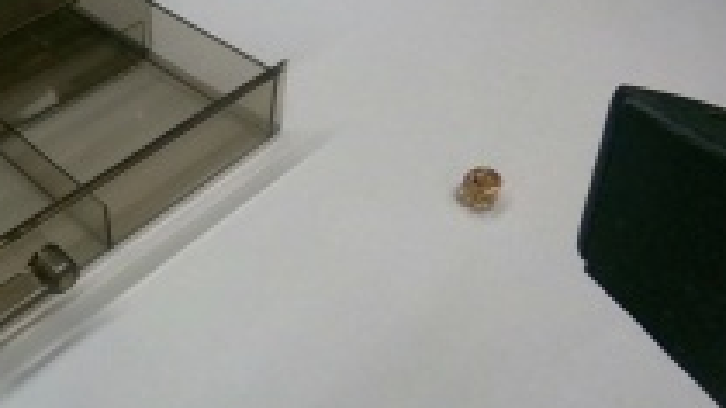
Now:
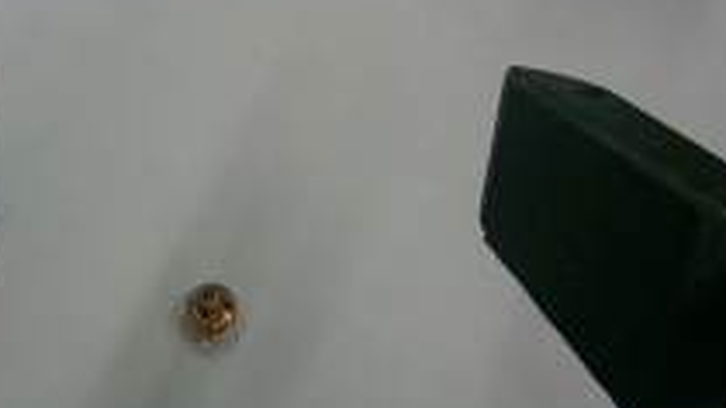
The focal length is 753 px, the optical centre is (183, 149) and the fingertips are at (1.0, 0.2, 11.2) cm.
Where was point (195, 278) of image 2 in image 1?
[472, 165]
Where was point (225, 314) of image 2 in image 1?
[493, 187]
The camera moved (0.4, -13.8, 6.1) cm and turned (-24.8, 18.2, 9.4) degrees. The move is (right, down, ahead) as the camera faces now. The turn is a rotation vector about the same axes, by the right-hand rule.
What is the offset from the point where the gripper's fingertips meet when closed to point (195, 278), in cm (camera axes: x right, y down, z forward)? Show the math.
In image 1: (472, 165)
Lens distortion: small
Without the rotation = (472, 165) rotated by (24.8, -18.2, -9.4) degrees = (203, -201)
Parallax in y = -201 - 278 = -479 px
Pixels from centre = -201 - 149 = -350 px
Depth = (focal length · move down - pixels from centre · move ahead) / parallax = (753 · (-13.8) - (-350) · 6.1) / (-479) = (-10391.4 - (-2135)) / (-479) = -8256.4 / (-479) = 17.2 cm
Right of the camera = (x - centre x) · depth / focal length = (195 - 183) · 17.2 / 753 = 0.3 cm
Down from the camera = (y - centre y) · depth / focal length = (278 - 149) · 17.2 / 753 = 2.9 cm
From the fingertips = (right, down, depth) - fingertips = (0.3, 2.9, 17.2) - (1.0, 0.2, 11.2) = (-0.7, 2.7, 6.0) cm
If I closed now, would that point be between the fingertips? no
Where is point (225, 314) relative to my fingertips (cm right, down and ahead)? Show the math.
In image 1: (493, 187)
Lens distortion: small
Without the rotation = (493, 187) rotated by (24.8, -18.2, -9.4) degrees = (225, -179)
Parallax in y = -179 - 314 = -493 px
Pixels from centre = -179 - 149 = -328 px
Depth = (focal length · move down - pixels from centre · move ahead) / parallax = (753 · (-13.8) - (-328) · 6.1) / (-493) = (-10391.4 - (-2000.8)) / (-493) = -8390.6 / (-493) = 17.0 cm
Right of the camera = (x - centre x) · depth / focal length = (225 - 183) · 17.0 / 753 = 0.9 cm
Down from the camera = (y - centre y) · depth / focal length = (314 - 149) · 17.0 / 753 = 3.7 cm
From the fingertips = (right, down, depth) - fingertips = (0.9, 3.7, 17.0) - (1.0, 0.2, 11.2) = (-0.1, 3.5, 5.8) cm
If I closed now, would that point be between the fingertips? no
